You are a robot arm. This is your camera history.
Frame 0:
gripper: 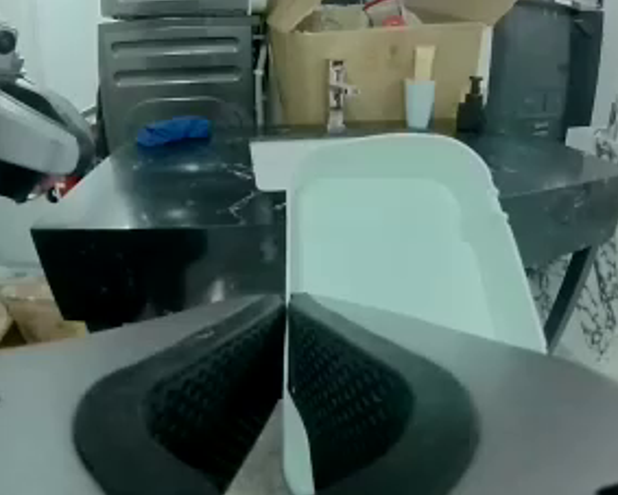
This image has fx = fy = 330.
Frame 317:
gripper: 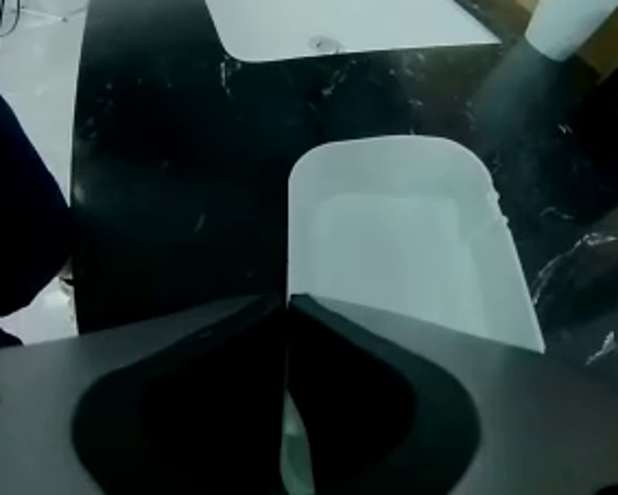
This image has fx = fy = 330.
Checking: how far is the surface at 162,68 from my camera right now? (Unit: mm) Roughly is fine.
It's about 157 mm away.
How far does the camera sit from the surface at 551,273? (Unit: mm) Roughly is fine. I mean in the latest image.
156 mm from the camera.
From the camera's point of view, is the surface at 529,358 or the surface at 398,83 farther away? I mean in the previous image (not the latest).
The surface at 398,83 lies farther out.
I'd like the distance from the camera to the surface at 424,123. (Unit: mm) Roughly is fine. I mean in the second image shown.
Approximately 180 mm.
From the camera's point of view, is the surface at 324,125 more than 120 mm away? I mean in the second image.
yes
